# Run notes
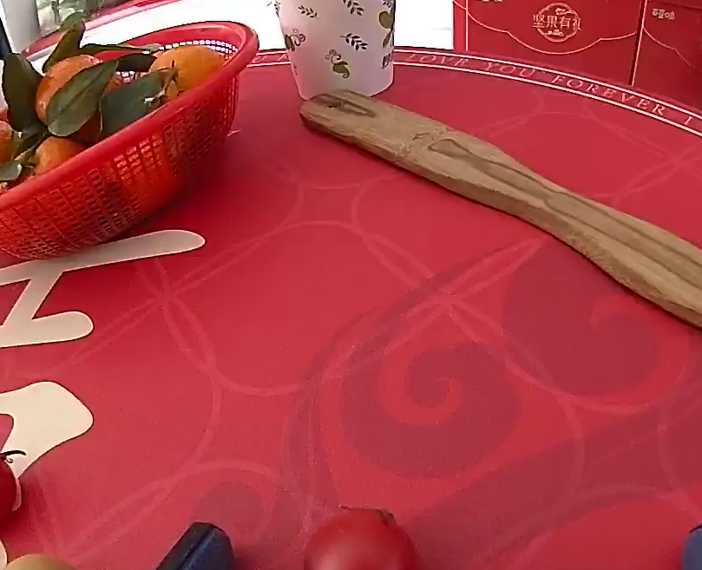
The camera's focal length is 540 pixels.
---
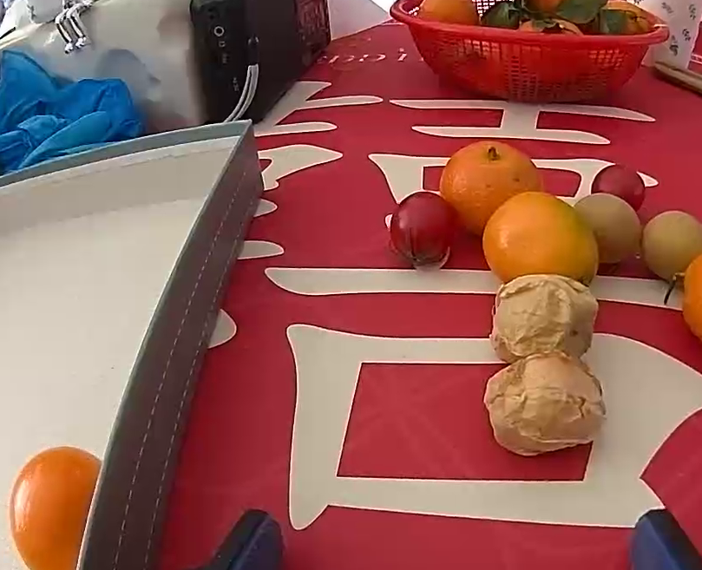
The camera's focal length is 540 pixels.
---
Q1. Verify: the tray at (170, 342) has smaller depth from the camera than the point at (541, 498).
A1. nope

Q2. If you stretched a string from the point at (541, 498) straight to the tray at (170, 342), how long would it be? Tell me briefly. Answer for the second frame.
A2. 107mm or so.

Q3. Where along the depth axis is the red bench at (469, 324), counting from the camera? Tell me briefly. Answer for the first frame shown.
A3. 147mm.

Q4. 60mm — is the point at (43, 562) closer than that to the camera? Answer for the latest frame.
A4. nope

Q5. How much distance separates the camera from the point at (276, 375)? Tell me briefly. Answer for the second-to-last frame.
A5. 146mm.

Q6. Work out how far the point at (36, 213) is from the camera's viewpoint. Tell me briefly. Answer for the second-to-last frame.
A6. I'd estimate 170mm.

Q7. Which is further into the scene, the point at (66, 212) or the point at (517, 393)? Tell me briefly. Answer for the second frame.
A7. The point at (66, 212) is deeper.

